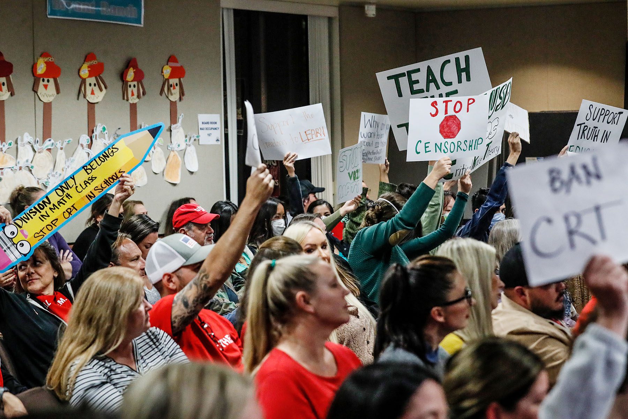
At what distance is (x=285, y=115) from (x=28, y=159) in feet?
10.9

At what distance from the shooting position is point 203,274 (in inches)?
193

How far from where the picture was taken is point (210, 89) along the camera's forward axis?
1598 cm

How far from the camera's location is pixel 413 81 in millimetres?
10391

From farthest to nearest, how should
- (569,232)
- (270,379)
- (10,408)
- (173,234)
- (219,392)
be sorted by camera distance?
(173,234)
(10,408)
(270,379)
(569,232)
(219,392)

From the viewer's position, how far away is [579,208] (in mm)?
2977

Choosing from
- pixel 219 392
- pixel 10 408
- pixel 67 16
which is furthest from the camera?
pixel 67 16

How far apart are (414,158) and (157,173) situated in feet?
19.9

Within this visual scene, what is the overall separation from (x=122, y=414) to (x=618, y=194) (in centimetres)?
118

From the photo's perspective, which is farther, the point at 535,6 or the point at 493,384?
the point at 535,6

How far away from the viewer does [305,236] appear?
6766mm

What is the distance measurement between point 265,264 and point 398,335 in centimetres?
46

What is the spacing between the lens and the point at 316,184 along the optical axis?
18172 mm

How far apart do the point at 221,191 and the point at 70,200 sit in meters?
9.21

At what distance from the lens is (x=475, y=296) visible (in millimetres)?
5207

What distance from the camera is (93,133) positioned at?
46.5 ft

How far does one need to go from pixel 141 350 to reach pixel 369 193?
13769 millimetres

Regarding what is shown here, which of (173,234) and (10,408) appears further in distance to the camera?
(173,234)

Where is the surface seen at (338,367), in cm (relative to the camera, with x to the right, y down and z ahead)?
(7, 46, 426)

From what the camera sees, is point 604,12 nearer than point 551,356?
No

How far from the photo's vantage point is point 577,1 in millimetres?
18484

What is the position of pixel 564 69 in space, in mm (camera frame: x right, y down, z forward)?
(3215, -1795, 18797)

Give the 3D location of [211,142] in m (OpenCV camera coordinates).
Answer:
(-1.12, -0.73, 16.03)
